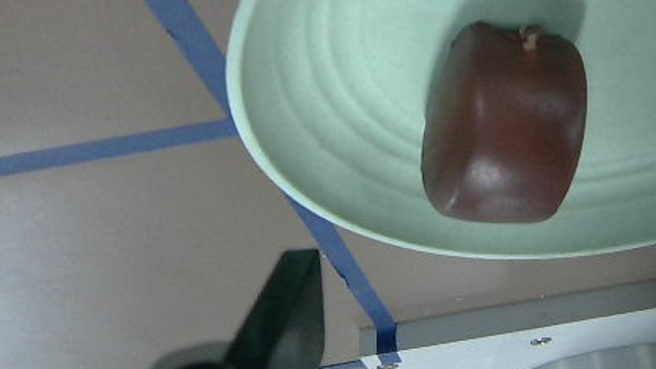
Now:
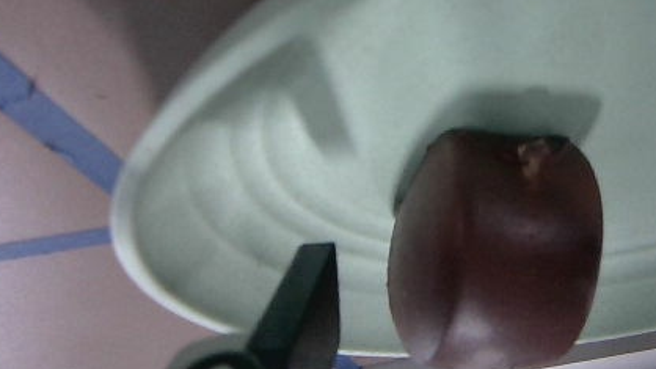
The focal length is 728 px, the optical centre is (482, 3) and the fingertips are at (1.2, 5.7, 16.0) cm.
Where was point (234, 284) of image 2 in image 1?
[302, 155]
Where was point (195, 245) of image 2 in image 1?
[274, 110]
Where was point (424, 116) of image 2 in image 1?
[449, 12]
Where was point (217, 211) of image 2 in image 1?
[291, 86]
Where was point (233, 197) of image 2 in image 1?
[303, 77]
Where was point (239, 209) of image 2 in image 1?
[307, 91]
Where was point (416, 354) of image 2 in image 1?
[441, 204]
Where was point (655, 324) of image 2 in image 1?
[652, 237]
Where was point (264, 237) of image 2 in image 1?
[324, 124]
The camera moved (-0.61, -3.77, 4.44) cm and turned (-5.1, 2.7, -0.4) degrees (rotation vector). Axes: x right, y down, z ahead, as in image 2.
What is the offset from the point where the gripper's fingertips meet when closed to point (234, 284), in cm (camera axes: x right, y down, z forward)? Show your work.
Same point in image 1: (302, 155)
Lens distortion: small
Corrected for the turn = (302, 155) rotated by (5.1, -2.7, 0.4) degrees = (267, 89)
Parallax in y = 89 - 284 = -195 px
Pixels from centre = 89 - 3 = 86 px
Depth = (focal length · move down - pixels from centre · move ahead) / parallax = (728 · (-3.77) - 86 · 4.44) / (-195) = (-2744.56 - 381.84) / (-195) = -3126.4 / (-195) = 16.0 cm
Right of the camera = (x - centre x) · depth / focal length = (234 - 482) · 16.0 / 728 = -5.5 cm
Down from the camera = (y - centre y) · depth / focal length = (284 - 3) · 16.0 / 728 = 6.2 cm
Offset = (right, down, depth) - fingertips = (-5.5, 6.2, 16.0) - (1.2, 5.7, 16.0) = (-6.7, 0.5, 0.0) cm
If I closed now, would that point be between the fingertips? no
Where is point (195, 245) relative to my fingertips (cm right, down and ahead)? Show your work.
Same point in image 1: (274, 110)
Lens distortion: small
Corrected for the turn = (274, 110) rotated by (5.1, -2.7, 0.4) degrees = (238, 44)
Parallax in y = 44 - 245 = -201 px
Pixels from centre = 44 - 3 = 41 px
Depth = (focal length · move down - pixels from centre · move ahead) / parallax = (728 · (-3.77) - 41 · 4.44) / (-201) = (-2744.56 - 182.04) / (-201) = -2926.6 / (-201) = 14.6 cm
Right of the camera = (x - centre x) · depth / focal length = (195 - 482) · 14.6 / 728 = -5.8 cm
Down from the camera = (y - centre y) · depth / focal length = (245 - 3) · 14.6 / 728 = 4.9 cm
Offset = (right, down, depth) - fingertips = (-5.8, 4.9, 14.6) - (1.2, 5.7, 16.0) = (-7.0, -0.8, -1.4) cm
If I closed now, would that point be between the fingertips? no
